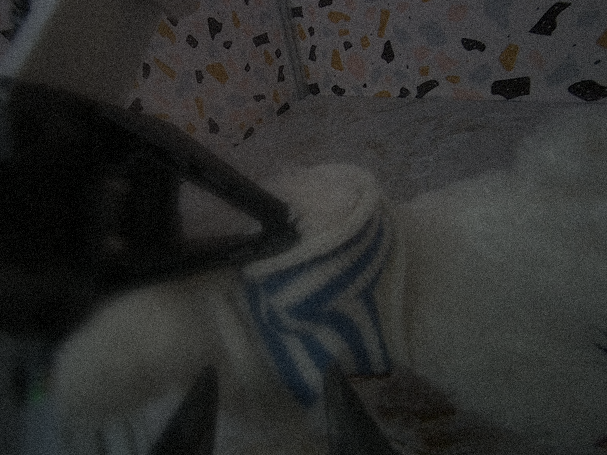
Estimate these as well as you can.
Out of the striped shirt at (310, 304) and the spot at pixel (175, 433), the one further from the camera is the striped shirt at (310, 304).
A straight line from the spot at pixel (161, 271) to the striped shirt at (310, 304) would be 2.3 inches long.
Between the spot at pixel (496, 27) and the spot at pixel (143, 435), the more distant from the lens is the spot at pixel (496, 27).
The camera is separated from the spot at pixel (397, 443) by 8.4 inches.
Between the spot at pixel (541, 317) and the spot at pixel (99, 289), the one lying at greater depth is the spot at pixel (541, 317).
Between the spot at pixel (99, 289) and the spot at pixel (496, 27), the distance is 26.4 inches.
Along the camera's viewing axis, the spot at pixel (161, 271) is 3.8 inches out.
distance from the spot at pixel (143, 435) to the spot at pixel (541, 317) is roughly 13.0 inches
